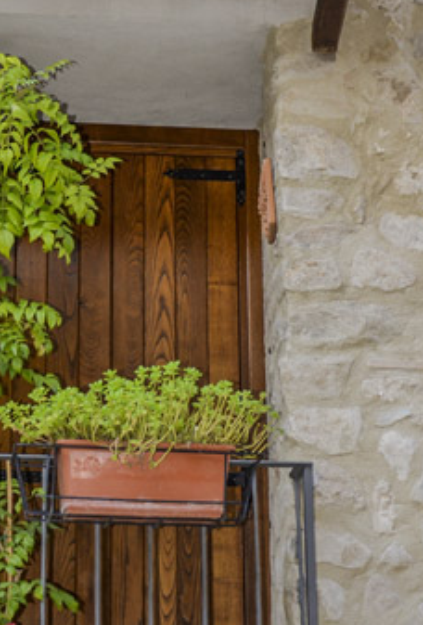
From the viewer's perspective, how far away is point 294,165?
4.02 m

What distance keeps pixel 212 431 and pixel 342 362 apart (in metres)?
0.56

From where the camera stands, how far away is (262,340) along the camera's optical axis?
4.42m

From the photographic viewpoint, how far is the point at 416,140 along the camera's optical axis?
13.5 ft

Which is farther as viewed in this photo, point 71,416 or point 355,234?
point 355,234

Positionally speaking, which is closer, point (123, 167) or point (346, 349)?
point (346, 349)

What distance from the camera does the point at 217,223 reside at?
15.1 ft

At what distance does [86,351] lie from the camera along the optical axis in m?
4.40

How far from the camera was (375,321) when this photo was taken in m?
3.92

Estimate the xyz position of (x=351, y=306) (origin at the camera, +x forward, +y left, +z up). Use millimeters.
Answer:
(3925, -385, 15)

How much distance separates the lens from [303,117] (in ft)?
13.4

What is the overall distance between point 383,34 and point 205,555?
1.65 m

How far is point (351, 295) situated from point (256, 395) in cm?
61

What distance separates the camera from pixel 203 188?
4645 mm

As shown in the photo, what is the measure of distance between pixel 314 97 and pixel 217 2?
410 mm

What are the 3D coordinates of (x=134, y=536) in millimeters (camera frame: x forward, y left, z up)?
(4230, 231, -674)

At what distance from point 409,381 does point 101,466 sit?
975 mm

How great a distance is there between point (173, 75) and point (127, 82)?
0.51 ft

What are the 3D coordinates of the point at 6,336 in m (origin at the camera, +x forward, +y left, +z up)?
(3.78, 0.55, -0.07)

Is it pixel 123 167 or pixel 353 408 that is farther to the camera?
pixel 123 167

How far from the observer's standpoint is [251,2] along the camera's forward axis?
417 centimetres
